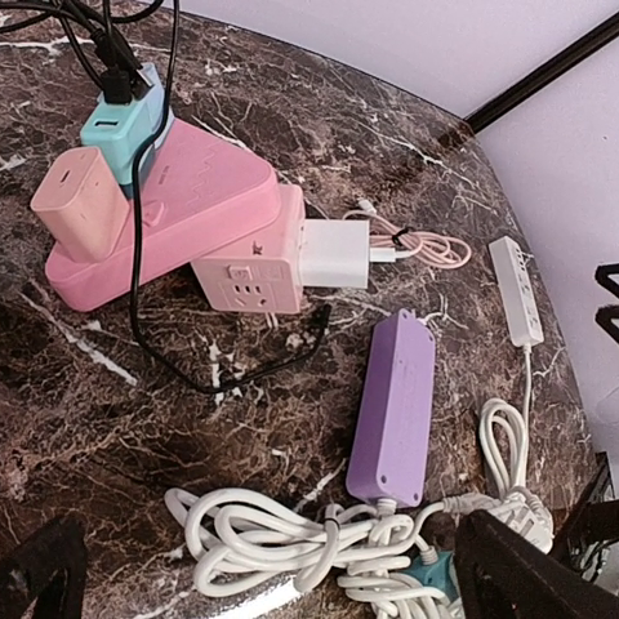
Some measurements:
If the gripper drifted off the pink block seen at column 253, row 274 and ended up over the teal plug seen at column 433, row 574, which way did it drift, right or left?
right
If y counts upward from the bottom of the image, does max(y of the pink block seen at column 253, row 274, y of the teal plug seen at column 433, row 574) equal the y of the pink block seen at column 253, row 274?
yes
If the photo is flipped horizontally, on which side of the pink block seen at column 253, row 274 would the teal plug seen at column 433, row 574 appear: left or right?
left
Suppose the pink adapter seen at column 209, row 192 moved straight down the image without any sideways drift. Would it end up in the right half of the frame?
no
